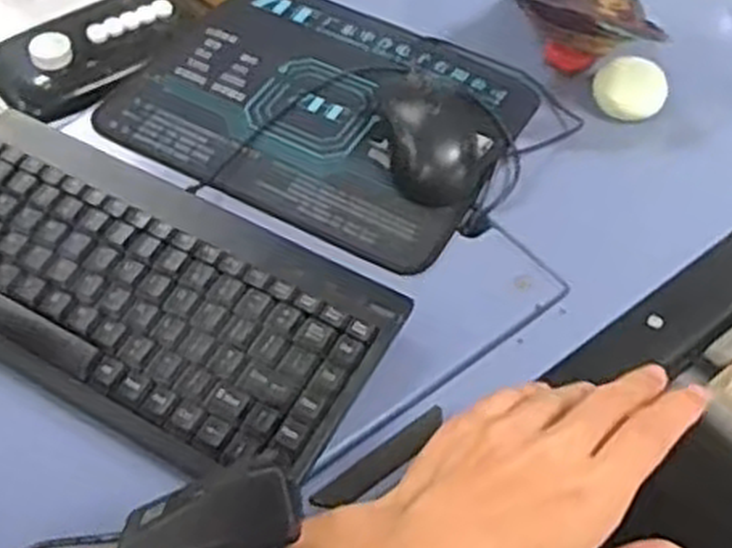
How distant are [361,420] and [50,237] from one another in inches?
8.22

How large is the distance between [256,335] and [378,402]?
0.246 ft

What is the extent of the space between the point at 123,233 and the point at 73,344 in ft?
0.251

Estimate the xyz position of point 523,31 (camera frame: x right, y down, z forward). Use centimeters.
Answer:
(11.9, -18.8, 71.3)

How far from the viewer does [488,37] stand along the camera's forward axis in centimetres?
69.8

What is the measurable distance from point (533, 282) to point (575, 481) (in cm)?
20.2

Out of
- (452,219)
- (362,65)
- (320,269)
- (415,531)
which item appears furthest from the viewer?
(362,65)

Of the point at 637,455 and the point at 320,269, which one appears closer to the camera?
the point at 637,455

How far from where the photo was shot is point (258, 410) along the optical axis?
0.457 metres

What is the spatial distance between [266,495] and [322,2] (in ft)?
1.536

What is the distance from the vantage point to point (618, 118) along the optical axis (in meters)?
0.662

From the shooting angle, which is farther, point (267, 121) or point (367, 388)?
point (267, 121)

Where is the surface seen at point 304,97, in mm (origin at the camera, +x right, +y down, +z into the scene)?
(-45, -124, 629)

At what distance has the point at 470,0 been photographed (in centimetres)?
71.2

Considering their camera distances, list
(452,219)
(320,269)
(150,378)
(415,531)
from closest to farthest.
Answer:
1. (415,531)
2. (150,378)
3. (320,269)
4. (452,219)

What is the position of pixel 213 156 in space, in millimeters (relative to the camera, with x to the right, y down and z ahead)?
(-103, -78, 591)

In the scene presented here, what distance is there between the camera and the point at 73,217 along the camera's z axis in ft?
1.703

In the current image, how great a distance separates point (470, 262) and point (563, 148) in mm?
126

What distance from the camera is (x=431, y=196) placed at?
22.72 inches

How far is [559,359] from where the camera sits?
521 mm

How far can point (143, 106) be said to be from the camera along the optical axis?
611mm

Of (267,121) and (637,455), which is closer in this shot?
(637,455)

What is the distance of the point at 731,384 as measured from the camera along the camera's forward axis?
1.702ft
